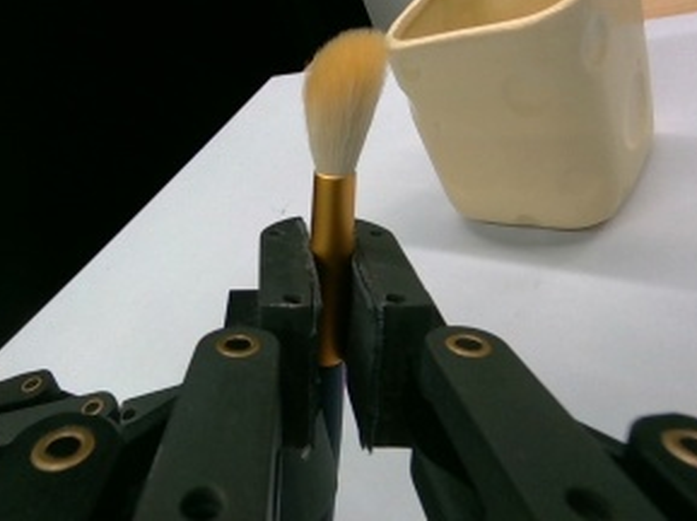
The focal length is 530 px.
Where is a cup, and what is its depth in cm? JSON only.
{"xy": [519, 61], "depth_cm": 18.6}
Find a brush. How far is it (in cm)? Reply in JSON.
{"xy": [346, 73], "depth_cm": 8.2}
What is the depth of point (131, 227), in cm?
49.1
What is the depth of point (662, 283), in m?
0.202
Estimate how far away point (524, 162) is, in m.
0.218
